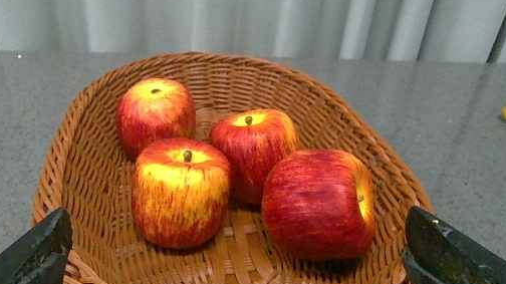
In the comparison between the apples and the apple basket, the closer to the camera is the apples.
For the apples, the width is 0.062 meters.
